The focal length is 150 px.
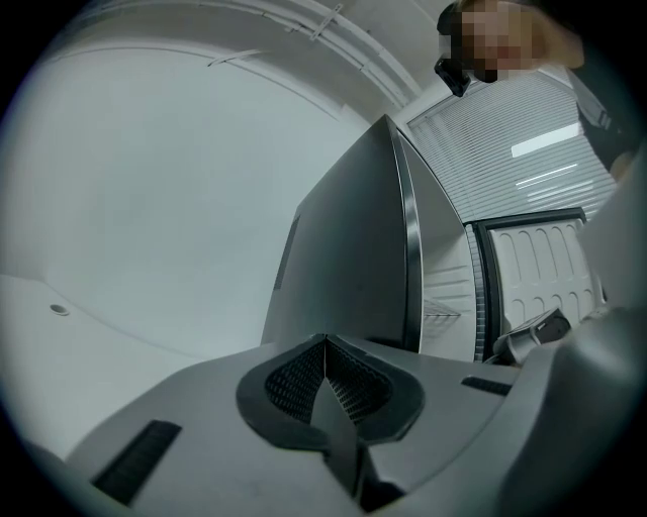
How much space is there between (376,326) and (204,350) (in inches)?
16.48

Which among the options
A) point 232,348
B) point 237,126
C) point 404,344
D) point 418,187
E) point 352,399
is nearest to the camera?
point 352,399

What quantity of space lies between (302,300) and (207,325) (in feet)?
0.978

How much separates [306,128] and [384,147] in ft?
2.459

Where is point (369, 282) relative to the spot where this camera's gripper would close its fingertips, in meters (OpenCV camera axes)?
(0.031, -0.034, 0.016)

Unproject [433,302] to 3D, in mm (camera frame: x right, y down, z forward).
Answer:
(163, 64, 193)

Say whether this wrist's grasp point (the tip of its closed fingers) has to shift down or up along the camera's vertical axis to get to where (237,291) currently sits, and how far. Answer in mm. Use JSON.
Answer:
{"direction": "down", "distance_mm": 31}

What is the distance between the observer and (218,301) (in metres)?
0.335

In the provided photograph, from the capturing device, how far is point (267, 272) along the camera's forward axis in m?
0.416

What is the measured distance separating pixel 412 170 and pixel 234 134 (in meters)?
0.623

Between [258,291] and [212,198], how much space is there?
0.990ft

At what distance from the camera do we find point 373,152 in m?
0.175

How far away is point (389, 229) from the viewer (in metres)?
0.127

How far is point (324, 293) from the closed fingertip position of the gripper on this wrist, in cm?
5.5

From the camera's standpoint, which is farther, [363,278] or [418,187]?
[418,187]

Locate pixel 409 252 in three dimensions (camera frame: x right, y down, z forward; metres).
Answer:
(0.061, -0.004, 0.099)

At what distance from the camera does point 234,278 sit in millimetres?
366

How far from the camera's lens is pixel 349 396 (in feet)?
0.243

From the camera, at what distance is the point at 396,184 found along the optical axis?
0.407 ft

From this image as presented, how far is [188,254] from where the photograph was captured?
1.029ft

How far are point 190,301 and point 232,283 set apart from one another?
0.115 metres

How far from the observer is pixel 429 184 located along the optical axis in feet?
0.845

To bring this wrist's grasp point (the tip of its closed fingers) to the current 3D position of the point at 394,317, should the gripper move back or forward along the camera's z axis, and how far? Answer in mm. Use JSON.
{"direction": "back", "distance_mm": 22}

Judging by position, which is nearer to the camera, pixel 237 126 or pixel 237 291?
pixel 237 291

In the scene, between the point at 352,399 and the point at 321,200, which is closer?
the point at 352,399

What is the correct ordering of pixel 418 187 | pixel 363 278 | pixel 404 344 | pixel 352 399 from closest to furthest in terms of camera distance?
pixel 352 399 < pixel 404 344 < pixel 363 278 < pixel 418 187

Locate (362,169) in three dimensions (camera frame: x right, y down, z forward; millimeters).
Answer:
(52, -121, 184)
